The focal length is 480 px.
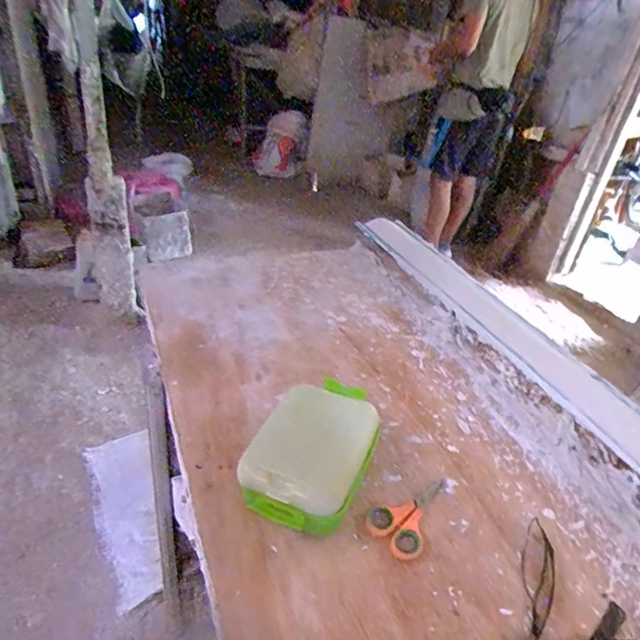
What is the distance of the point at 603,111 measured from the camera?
237.7cm

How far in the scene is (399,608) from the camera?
17.02 inches

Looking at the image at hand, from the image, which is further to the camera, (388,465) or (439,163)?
(439,163)

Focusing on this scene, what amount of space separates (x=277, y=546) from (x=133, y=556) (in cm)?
99.6

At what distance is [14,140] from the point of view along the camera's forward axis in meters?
2.104

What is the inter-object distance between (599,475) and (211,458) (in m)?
0.470

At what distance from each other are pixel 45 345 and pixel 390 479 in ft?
6.276

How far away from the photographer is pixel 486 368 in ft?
2.448

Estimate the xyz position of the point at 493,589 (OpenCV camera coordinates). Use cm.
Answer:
(16.7, 26.0, 46.1)

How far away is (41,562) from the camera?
1258mm

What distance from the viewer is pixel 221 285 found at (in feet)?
2.740

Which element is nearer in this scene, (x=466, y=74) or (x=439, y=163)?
(x=466, y=74)

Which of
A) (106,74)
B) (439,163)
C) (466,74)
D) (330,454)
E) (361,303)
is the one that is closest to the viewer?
(330,454)

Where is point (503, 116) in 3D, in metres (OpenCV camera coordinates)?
(0.970, -1.078, 2.530)

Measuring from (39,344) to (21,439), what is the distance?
0.552 meters

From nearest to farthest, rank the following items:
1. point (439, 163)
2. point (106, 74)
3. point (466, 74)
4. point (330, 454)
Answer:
point (330, 454) → point (106, 74) → point (466, 74) → point (439, 163)

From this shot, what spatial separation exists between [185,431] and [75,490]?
3.478 feet

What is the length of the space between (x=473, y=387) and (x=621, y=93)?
7.669 feet

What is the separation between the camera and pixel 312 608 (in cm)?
41.5

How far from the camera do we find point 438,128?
8.505ft

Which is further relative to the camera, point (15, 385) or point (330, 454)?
point (15, 385)

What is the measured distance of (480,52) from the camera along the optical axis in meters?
2.323

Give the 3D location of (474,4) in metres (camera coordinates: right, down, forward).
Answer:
(0.761, -1.555, 2.357)
